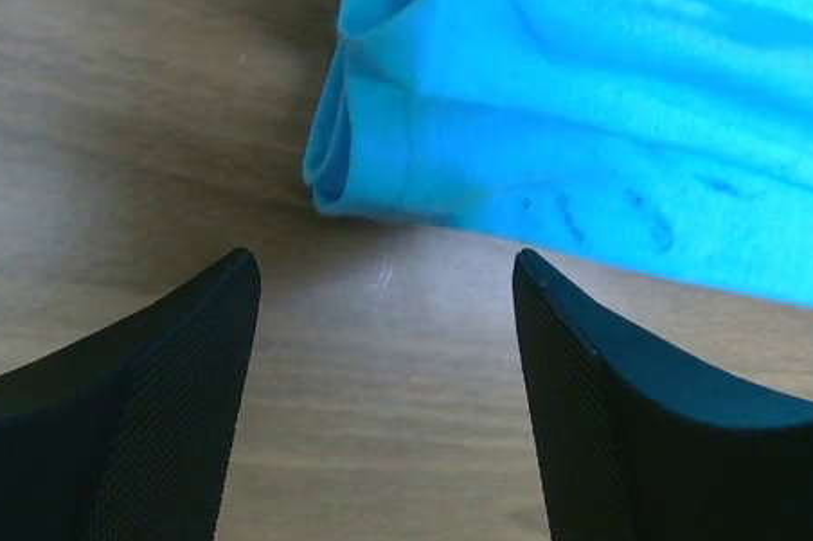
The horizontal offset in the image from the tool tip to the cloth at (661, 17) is 64 mm to the right.
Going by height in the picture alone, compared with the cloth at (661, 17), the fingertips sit lower.
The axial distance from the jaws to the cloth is 52 mm.
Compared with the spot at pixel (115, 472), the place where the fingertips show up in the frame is higher.
